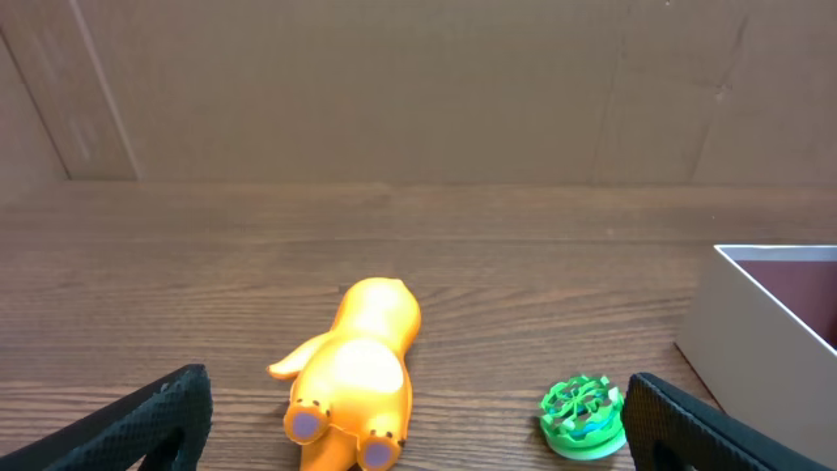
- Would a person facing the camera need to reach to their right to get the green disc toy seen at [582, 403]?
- No.
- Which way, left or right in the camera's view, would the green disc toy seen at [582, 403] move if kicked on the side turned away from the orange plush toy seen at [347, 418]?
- Left.
